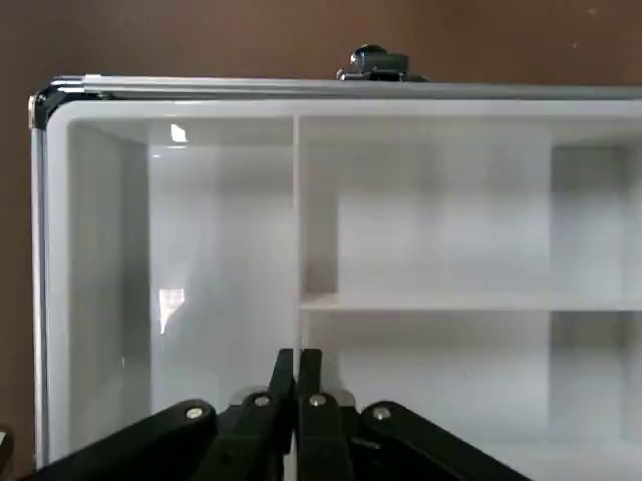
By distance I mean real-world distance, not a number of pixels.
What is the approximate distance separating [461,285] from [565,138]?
0.242 ft

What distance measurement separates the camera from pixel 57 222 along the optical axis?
0.444 feet

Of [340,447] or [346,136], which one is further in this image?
[346,136]

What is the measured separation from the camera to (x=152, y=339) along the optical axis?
16.6cm

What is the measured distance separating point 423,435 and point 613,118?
133mm

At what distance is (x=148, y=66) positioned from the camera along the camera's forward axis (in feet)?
0.82

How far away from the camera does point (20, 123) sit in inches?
9.69

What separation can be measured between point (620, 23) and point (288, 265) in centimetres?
29.2

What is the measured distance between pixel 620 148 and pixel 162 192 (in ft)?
0.64

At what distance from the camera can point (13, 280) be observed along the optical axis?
0.25m

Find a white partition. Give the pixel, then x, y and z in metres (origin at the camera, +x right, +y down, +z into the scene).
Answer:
(442,301), at (0.049, 0.023, 0.160)

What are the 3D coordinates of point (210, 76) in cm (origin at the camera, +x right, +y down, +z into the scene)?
(-7.3, -11.0, 25.1)

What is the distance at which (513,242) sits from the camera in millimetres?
164

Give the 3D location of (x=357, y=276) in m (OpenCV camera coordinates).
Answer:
(0.015, 0.013, 0.164)

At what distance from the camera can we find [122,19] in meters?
0.25

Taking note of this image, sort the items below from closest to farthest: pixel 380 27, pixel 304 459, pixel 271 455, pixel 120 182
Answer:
pixel 304 459, pixel 271 455, pixel 120 182, pixel 380 27

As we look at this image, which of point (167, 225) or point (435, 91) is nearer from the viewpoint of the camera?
point (435, 91)

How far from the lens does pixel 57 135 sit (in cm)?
13.5
